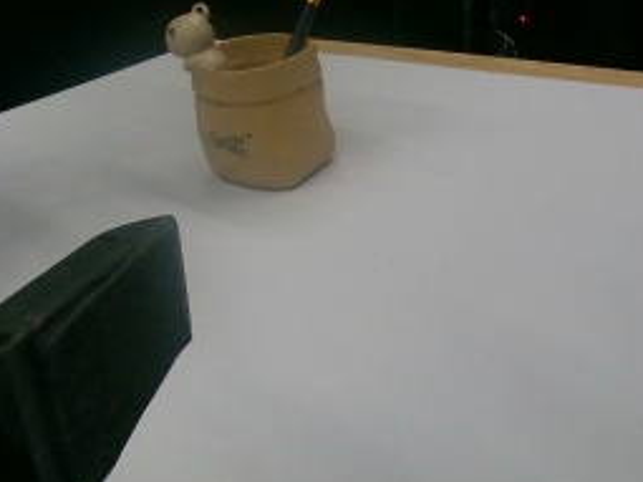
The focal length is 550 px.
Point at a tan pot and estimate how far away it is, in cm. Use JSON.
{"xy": [268, 140], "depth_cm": 31.6}
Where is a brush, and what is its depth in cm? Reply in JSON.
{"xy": [298, 41], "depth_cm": 32.9}
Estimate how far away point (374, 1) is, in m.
1.502
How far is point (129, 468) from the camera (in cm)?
18.3
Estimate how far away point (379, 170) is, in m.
0.345
